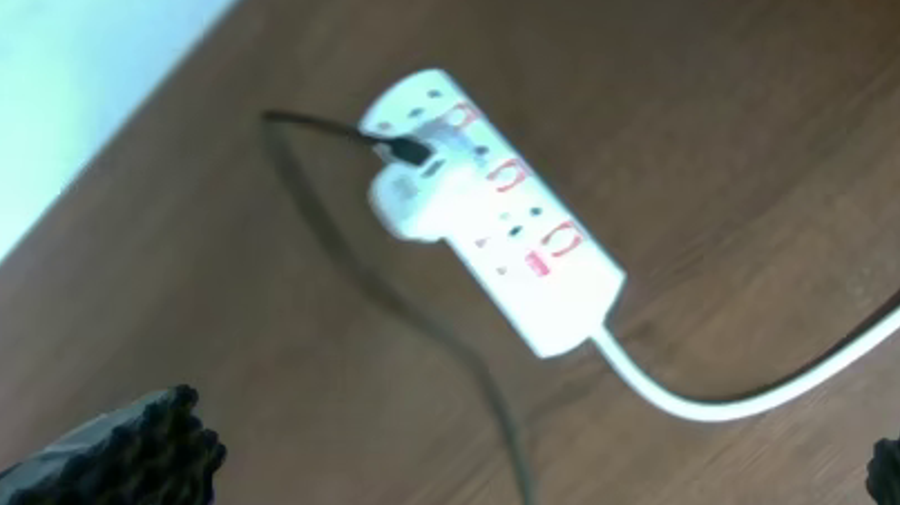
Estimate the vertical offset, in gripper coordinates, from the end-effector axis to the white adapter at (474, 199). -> down: 13.3cm
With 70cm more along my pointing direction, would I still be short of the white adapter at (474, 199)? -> no
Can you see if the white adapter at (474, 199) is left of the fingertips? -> yes
